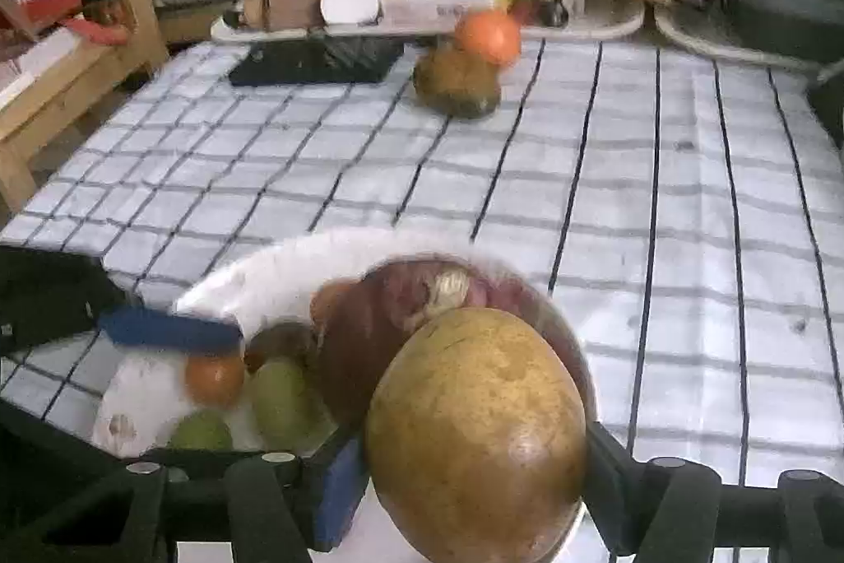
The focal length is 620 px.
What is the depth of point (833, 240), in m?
0.296
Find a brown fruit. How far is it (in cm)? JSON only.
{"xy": [455, 83], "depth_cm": 38.7}
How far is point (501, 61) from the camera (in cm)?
42.5
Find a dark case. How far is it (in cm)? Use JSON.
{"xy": [802, 2], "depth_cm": 37.0}
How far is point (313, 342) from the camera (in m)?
0.253
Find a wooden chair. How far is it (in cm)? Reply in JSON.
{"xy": [53, 103], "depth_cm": 69.0}
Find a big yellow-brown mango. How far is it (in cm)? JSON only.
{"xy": [476, 436], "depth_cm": 10.9}
